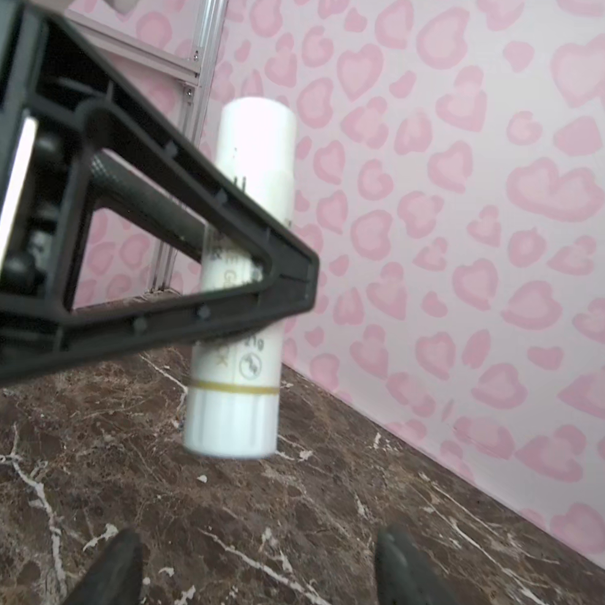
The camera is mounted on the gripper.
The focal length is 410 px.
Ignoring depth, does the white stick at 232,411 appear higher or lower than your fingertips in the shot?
Higher.
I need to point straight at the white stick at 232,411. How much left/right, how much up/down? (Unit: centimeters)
Left 0.5 cm / up 1.7 cm.
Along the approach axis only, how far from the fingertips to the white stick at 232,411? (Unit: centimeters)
1.4 cm.
